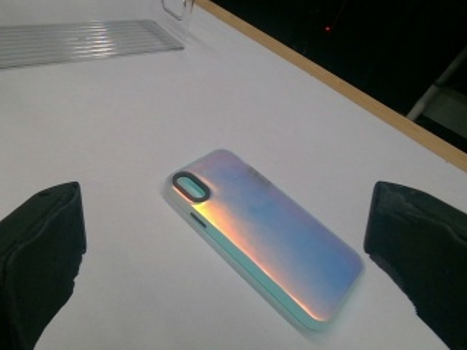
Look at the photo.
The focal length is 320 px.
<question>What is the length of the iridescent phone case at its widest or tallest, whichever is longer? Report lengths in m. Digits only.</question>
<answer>0.142</answer>
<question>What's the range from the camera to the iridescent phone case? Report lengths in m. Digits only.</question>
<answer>0.220</answer>
